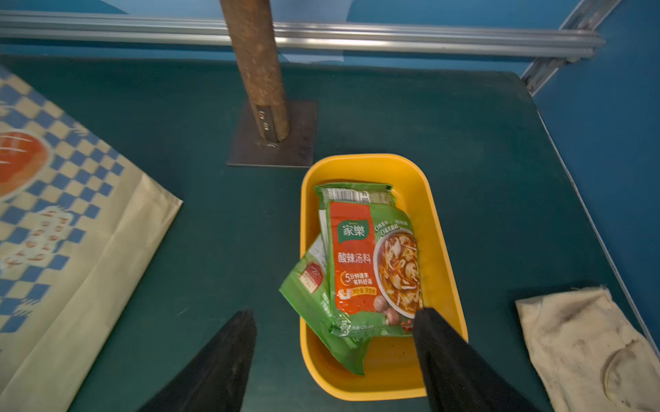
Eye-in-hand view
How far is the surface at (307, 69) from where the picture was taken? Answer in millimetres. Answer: 505 mm.
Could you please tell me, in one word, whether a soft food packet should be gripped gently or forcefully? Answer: Gently
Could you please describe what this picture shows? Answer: A yellow container holding green and red food packets sits on a dark green surface, with a brown post on a metal plate behind it, a checked paper bag on the left, a beige cloth-like item on the right, and dark gripper fingers in front.
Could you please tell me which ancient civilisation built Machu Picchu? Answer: Machu Picchu was built by the Inca civilisation in the fifteenth century.
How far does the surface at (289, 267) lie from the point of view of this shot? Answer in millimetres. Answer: 318 mm.
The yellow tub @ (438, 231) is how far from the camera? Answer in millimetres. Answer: 273 mm.
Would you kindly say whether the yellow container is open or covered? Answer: Open at the top
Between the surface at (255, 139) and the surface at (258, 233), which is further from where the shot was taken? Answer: The surface at (255, 139).
